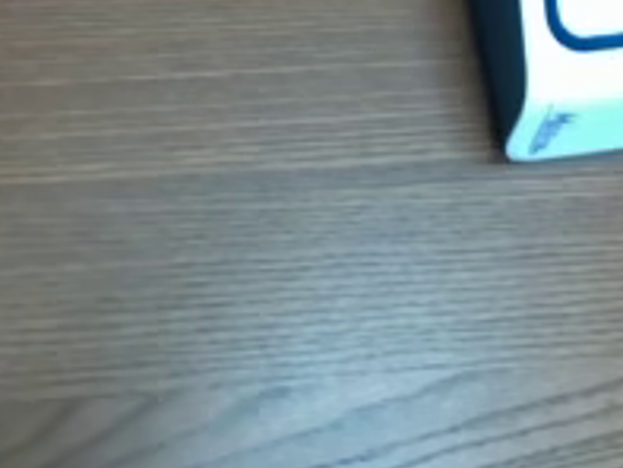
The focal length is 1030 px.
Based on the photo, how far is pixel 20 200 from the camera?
42.7cm

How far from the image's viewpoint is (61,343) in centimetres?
41.3

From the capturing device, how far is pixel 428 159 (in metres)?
0.452

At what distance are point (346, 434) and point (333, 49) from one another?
16.7 centimetres

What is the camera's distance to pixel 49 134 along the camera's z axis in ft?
1.428

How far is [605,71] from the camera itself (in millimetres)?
401

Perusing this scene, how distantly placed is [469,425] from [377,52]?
0.167 m

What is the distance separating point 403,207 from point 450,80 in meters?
0.063

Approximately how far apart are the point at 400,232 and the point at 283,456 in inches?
4.24

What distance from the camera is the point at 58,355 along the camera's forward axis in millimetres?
412

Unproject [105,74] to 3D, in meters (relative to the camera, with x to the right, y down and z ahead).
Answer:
(-0.085, -0.065, 0.445)

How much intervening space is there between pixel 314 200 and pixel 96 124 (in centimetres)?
9.5

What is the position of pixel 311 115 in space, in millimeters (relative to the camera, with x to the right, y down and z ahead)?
(1, -49, 451)

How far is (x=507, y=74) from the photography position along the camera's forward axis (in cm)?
43.1

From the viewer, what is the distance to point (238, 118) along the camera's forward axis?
446 millimetres

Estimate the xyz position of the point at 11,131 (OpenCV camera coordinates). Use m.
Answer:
(-0.122, -0.040, 0.434)

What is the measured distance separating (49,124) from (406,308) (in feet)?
0.543

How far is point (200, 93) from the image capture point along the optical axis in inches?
17.62
